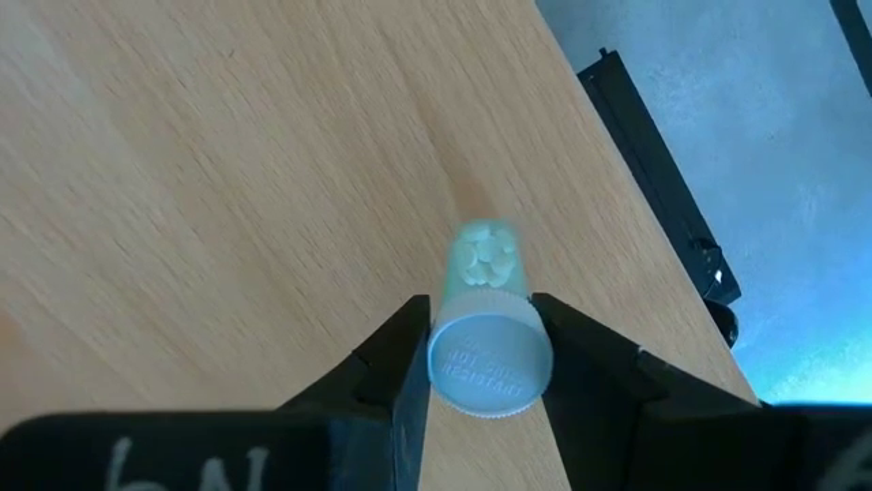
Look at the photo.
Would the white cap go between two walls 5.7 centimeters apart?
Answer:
yes
